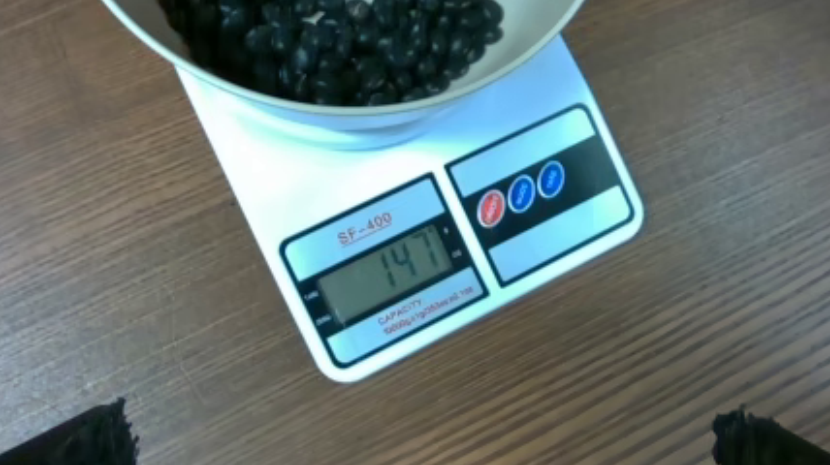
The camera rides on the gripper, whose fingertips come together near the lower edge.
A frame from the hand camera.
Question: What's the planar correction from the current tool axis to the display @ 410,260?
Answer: Left 0.012 metres / down 0.054 metres

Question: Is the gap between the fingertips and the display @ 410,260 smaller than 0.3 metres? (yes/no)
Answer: Yes

